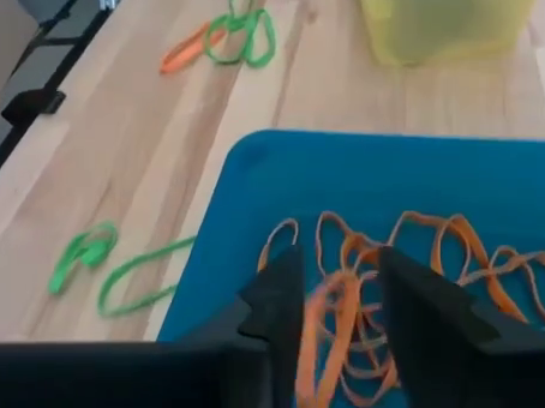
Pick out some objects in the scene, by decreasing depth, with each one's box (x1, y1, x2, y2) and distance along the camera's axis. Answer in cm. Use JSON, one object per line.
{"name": "green rubber band", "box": [48, 222, 118, 294], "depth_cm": 25.6}
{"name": "green rubber band", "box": [97, 236, 196, 318], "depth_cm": 24.4}

